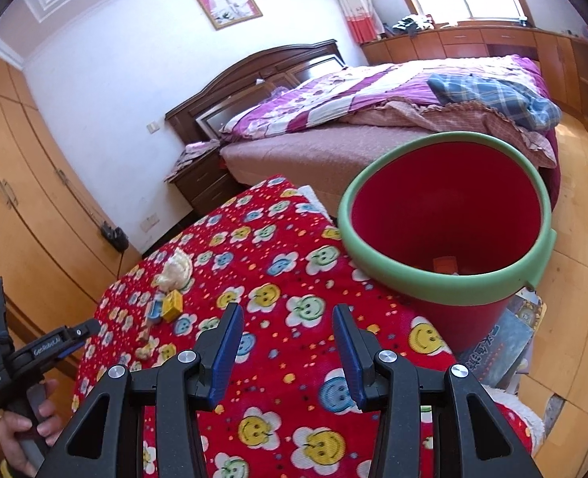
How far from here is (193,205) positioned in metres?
1.749

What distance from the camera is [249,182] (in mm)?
1625

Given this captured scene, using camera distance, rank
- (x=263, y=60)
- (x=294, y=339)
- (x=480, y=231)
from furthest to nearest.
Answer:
(x=263, y=60)
(x=480, y=231)
(x=294, y=339)

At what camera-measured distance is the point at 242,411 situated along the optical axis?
0.161 metres

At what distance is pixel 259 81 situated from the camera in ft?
6.408

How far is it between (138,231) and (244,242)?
1973mm

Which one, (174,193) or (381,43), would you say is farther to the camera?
(381,43)

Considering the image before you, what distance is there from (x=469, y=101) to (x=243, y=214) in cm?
56.7

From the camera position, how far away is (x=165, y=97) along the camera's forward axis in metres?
1.637

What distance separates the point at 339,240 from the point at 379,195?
0.109 meters

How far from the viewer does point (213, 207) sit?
1829 mm

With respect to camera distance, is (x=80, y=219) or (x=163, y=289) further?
(x=80, y=219)

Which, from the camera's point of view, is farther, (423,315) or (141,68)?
(141,68)

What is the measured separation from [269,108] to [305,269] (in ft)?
5.784

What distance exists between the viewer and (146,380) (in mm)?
63

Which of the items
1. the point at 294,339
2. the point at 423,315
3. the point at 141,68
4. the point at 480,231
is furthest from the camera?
the point at 141,68

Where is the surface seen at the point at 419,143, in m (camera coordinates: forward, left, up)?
(0.294, -0.173, 0.133)

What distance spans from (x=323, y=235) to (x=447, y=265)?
0.252 meters

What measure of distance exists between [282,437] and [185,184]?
5.986 ft

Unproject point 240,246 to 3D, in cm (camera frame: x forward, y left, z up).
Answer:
(35.1, 7.7, -1.1)

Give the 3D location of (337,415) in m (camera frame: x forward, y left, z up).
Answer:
(0.131, -0.030, -0.116)

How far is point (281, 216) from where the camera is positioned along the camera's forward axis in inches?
13.97

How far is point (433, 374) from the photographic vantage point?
2.71 inches
